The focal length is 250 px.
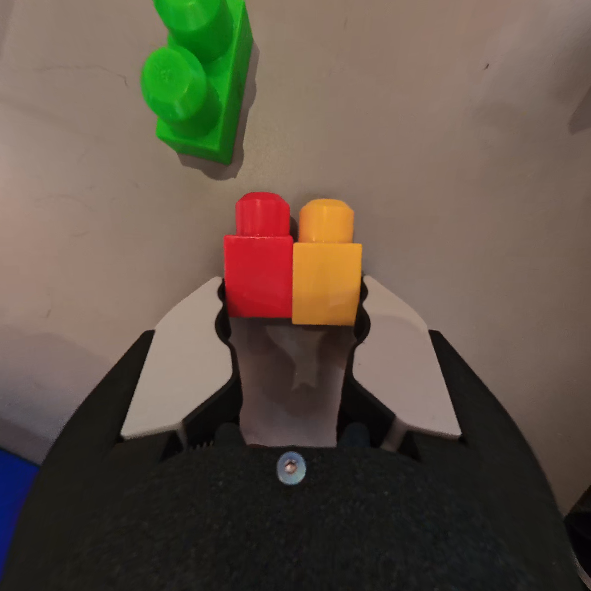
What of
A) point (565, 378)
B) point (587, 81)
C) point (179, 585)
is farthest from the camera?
point (565, 378)

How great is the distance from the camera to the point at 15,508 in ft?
0.471

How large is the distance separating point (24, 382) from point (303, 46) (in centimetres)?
26.0

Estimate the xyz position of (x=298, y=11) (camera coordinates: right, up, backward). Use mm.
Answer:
(1, 143, -124)

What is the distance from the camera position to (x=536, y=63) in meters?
0.124

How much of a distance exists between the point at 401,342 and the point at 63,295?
191mm

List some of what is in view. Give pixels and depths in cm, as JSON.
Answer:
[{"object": "yellow one-stud block", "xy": [324, 281], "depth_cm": 11.4}, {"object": "red one-stud block", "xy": [259, 275], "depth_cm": 11.5}, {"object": "green two-stud block", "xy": [198, 83], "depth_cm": 9.7}]

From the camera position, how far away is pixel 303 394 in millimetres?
157

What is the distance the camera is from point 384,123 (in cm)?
13.1

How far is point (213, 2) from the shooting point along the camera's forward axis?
9.4cm

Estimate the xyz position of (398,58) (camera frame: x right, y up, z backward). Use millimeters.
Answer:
(53, 121, -126)

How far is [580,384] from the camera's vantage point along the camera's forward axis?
0.149 meters

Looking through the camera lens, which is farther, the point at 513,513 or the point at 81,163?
the point at 81,163

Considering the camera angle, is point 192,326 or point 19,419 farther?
point 19,419

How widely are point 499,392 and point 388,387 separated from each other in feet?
0.439

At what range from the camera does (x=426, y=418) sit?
62 mm

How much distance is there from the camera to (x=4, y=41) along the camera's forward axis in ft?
0.428

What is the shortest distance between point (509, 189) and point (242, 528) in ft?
0.599
